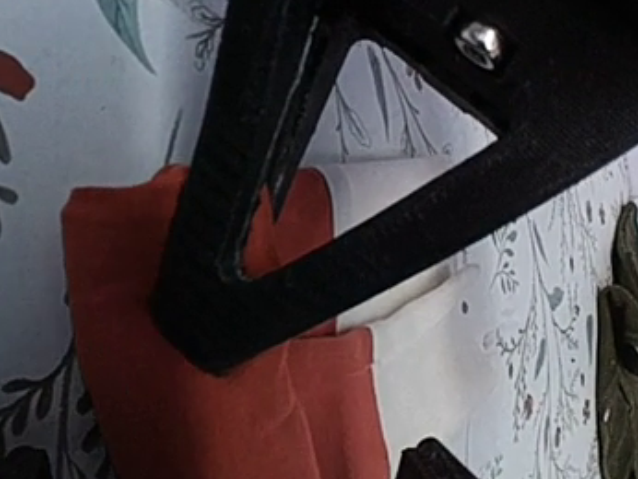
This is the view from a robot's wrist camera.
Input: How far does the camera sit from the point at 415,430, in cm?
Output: About 19.1 centimetres.
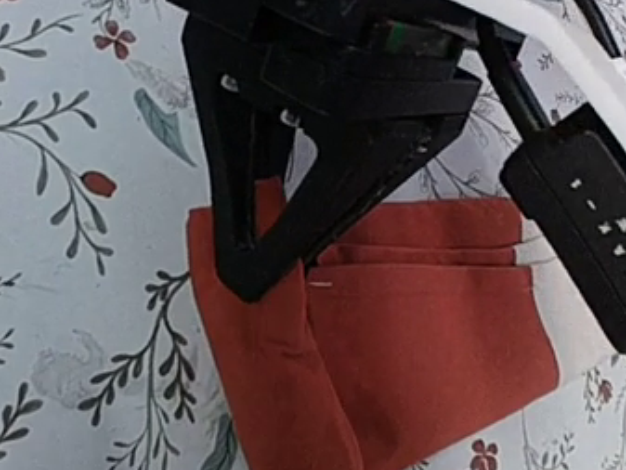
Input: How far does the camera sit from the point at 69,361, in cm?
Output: About 17.0 centimetres.
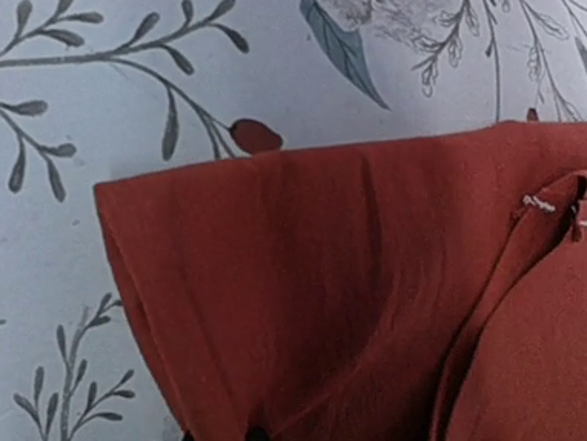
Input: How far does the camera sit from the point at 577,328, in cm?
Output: About 12.7 centimetres.
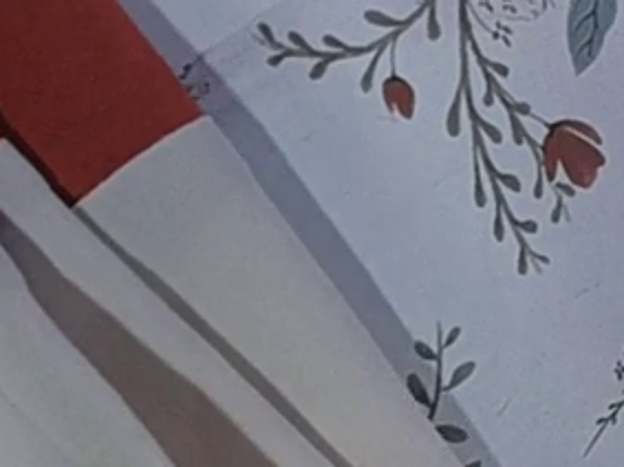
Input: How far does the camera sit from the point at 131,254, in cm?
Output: About 9.1 centimetres.
